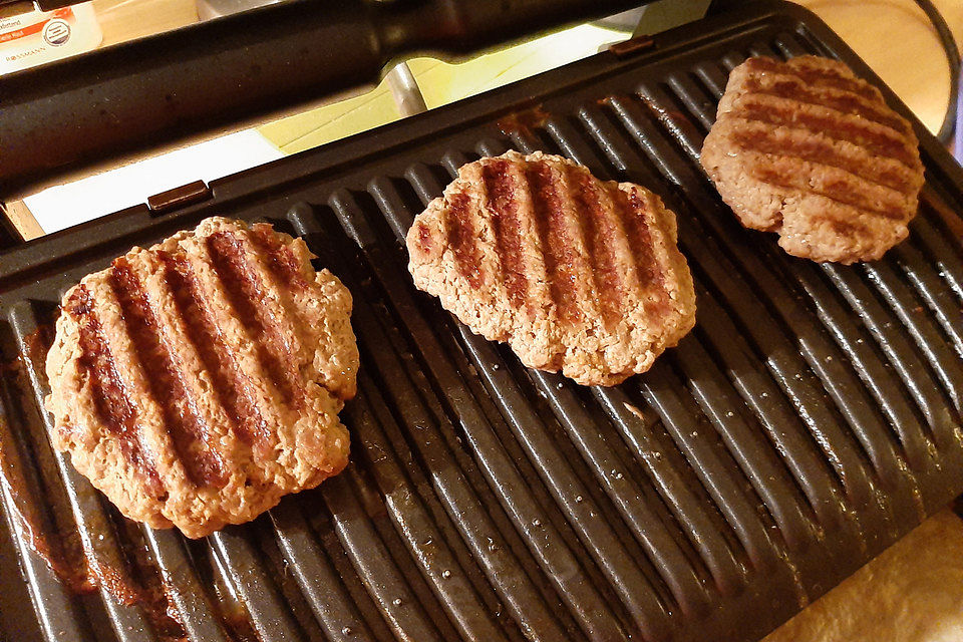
the grilled burger patty near column 206, row 377 physical width:
9.8 cm.
sensor-to-grilled burger patty near column 206, row 377 distance:
29.0 cm.
